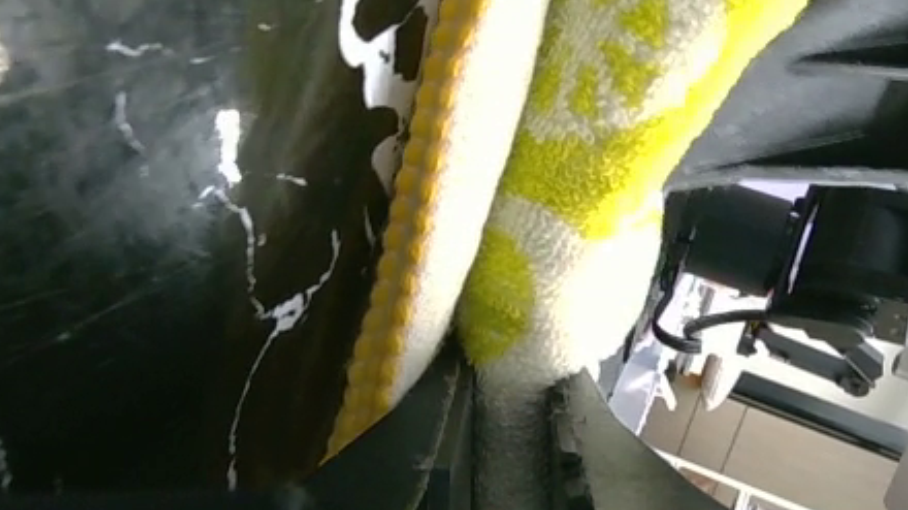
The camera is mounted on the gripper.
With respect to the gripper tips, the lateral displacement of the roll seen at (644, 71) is 0.019 m to the right.
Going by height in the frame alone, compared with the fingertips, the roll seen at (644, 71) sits higher.
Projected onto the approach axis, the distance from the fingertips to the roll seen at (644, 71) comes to 0.010 m.
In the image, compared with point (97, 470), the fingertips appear higher.
